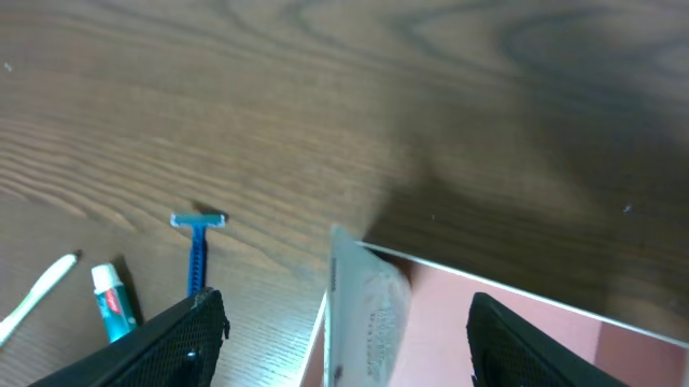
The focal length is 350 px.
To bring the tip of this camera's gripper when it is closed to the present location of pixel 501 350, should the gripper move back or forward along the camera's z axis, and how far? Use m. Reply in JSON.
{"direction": "back", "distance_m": 0.019}

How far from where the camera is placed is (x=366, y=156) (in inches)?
12.20

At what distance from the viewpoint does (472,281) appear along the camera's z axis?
276 millimetres

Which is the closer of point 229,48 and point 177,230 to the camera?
point 177,230

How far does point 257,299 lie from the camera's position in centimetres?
30.3

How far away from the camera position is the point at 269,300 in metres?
0.301

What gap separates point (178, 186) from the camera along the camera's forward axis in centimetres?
33.6

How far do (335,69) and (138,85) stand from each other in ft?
0.690

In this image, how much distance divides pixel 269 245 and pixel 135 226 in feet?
0.457

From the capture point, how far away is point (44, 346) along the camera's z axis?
328 mm

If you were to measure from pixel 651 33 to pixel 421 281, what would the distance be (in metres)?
0.281

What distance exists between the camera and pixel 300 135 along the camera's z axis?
1.062ft

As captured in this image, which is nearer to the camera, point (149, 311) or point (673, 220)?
point (673, 220)

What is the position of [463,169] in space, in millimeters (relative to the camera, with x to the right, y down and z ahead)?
(103, -19, 294)

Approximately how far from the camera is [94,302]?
32.8 cm

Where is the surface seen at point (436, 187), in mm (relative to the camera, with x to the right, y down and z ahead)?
(80, -4, 295)

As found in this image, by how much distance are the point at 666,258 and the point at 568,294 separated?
7.5cm

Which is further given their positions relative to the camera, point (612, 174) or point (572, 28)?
point (572, 28)

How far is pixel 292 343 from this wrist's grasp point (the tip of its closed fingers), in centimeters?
22.2

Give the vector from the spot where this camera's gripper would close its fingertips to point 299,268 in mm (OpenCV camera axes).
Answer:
(-36, 31, 207)

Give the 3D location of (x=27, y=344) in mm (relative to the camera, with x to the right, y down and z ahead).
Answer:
(-300, 146, 332)

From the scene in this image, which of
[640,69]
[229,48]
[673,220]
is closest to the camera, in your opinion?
[673,220]

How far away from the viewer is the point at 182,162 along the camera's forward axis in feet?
1.114

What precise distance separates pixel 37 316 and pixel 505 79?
490 millimetres

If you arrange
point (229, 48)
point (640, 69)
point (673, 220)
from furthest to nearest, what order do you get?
point (229, 48)
point (640, 69)
point (673, 220)

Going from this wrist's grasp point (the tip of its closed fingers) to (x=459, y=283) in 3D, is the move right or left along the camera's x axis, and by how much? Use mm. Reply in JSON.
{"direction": "right", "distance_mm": 94}

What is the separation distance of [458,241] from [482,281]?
3.5 centimetres
